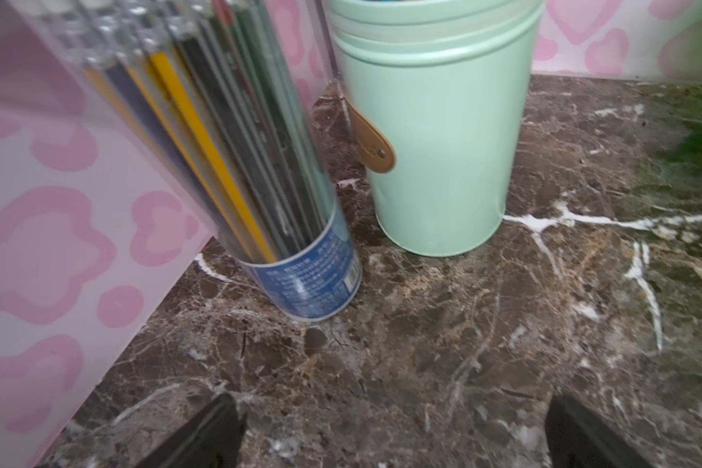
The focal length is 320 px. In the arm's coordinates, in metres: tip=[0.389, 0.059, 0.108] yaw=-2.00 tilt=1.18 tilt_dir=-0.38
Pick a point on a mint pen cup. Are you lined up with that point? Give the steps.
Mint pen cup: pixel (434, 56)
Going straight down, the gripper lands at: (420, 457)
Error right in the image ≈ 0.021 m
Error up in the image ≈ 0.108 m
Image right, in the arm's axes = (cos(yaw), sin(yaw)) = (cos(-2.00), sin(-2.00)) = (-0.416, -0.909)
Image up, in the arm's axes = (-sin(yaw), cos(yaw)) = (0.909, -0.416)
Move = error right · image right + error up · image up = 0.021 · (-0.416, -0.909) + 0.108 · (0.909, -0.416) = (0.089, -0.064) m
Goal = tip + move = (0.389, 0.059) + (0.089, -0.064) = (0.478, -0.005) m
Distance to move = √(0.089² + (-0.064)²) = 0.110 m
Lined up (within 0.02 m)? 0.110 ≥ 0.02, so no
